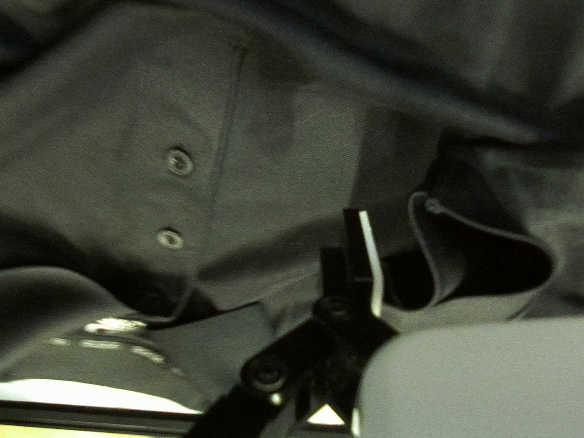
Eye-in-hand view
- Say the depth of the surface at (276,55). Report lengths in cm.
- 14.7 centimeters
- dist the surface at (282,255) to the surface at (289,156) (cm)?
- 5.6 centimeters
- Estimate, in the real 3D scene, the distance from the surface at (276,55) to the surface at (301,185). Report lengths in cm.
- 5.9 centimeters
- checking depth order, the surface at (243,103) or the surface at (301,185) nearer the camera?
- the surface at (243,103)
- How far into the scene is the surface at (351,133), counting from the camera (cm)?
- 17.1 centimeters
- Depth reading at the surface at (282,255) (cm)?
- 21.5 centimeters
- the surface at (417,67) further than 9.4 centimeters from cam
Write 1 for yes and 0 for no.
- 1
